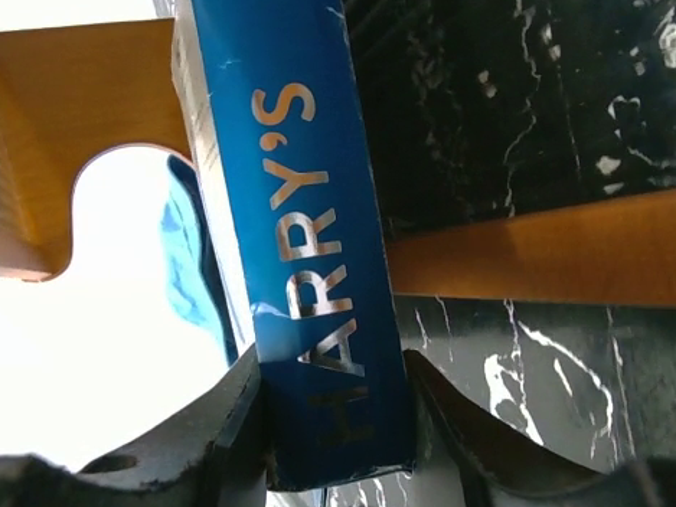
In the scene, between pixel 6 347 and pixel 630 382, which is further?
pixel 6 347

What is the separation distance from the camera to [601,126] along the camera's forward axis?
13.2cm

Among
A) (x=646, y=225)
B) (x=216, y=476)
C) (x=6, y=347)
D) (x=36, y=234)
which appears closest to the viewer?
(x=216, y=476)

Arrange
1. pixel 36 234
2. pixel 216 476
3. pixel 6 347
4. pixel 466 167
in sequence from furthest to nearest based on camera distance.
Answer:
pixel 6 347
pixel 36 234
pixel 466 167
pixel 216 476

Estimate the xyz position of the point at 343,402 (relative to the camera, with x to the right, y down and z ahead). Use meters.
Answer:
(0.001, 0.031, 0.114)

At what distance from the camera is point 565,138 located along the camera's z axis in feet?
0.47

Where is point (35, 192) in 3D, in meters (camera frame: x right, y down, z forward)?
(-0.185, -0.037, 0.349)

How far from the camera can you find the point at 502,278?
0.485ft

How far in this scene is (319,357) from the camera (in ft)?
0.37

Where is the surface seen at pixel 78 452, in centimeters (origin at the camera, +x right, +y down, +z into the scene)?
(-32.0, 24.6, 68.3)

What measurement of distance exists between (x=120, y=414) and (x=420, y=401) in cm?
68.3

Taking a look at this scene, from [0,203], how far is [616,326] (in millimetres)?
284

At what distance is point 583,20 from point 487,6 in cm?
3.6

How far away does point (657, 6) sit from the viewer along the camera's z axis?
114 millimetres

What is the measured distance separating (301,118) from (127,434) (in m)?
0.69

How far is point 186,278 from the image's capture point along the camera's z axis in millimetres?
659

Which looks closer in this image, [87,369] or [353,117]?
[353,117]

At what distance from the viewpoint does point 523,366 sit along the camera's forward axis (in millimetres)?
181

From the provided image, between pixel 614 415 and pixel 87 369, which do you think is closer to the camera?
pixel 614 415

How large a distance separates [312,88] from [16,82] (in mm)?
304

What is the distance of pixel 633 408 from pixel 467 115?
9.8 centimetres

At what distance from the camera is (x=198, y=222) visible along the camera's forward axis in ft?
2.02

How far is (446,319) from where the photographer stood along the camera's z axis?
0.721 feet
